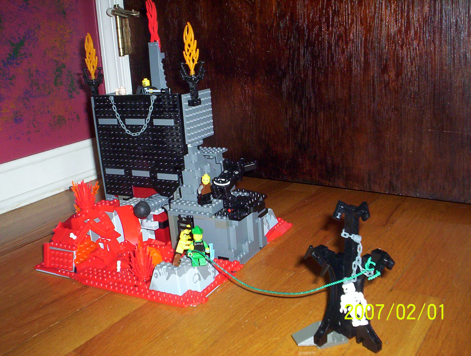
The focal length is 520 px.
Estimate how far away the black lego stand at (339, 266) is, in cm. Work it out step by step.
Endpoints: (340, 201), (323, 344)
True size: about 12.9 cm
Size in pixels = sqrt((340 - 323)^2 + (344 - 201)^2) = 144 px
Distance from the camera = focal length * true size / size in pixels = 520 * 12.9 / 144 = 46.6 cm
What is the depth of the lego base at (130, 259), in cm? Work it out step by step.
Endpoints: (53, 235), (227, 278)
True size: about 25.1 cm
Size in pixels = sqrt((227 - 53)^2 + (278 - 235)^2) = 179 px
Distance from the camera = focal length * true size / size in pixels = 520 * 25.1 / 179 = 72.9 cm
